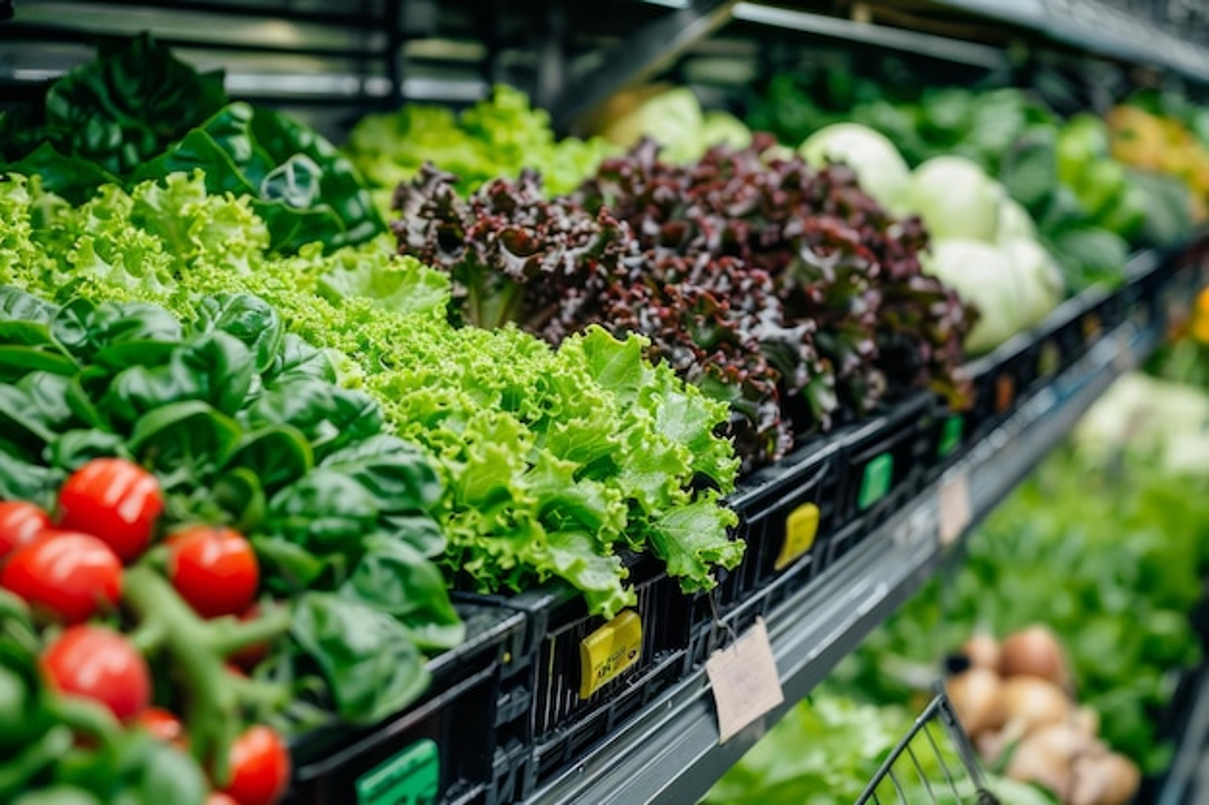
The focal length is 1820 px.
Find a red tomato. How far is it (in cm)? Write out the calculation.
Location: (99, 668)
Edges: (51, 643), (149, 697)
Apparent size = √((149 - 51)² + (697 - 643)²) = 112 px
Physical size ≈ 4.3 cm
Depth = focal length × physical size / apparent size = 1820 × 4.3 / 112 = 69.9 cm
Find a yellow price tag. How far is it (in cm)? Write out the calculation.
Location: (609, 651)
Edges: (580, 697), (638, 616)
Apparent size = √((638 - 580)² + (697 - 616)²) = 100 px
Physical size ≈ 5.1 cm
Depth = focal length × physical size / apparent size = 1820 × 5.1 / 100 = 92.8 cm
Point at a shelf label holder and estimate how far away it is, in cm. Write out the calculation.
Location: (744, 680)
Edges: (725, 742), (758, 618)
Apparent size = √((758 - 725)² + (742 - 618)²) = 128 px
Physical size ≈ 7.5 cm
Depth = focal length × physical size / apparent size = 1820 × 7.5 / 128 = 106.6 cm
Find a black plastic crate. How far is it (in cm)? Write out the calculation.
Location: (597, 665)
Edges: (524, 792), (667, 576)
Apparent size = √((667 - 524)² + (792 - 576)²) = 259 px
Physical size ≈ 13.3 cm
Depth = focal length × physical size / apparent size = 1820 × 13.3 / 259 = 93.5 cm
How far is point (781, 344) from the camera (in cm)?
119.4
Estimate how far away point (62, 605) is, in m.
0.72
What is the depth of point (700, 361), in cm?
111.3
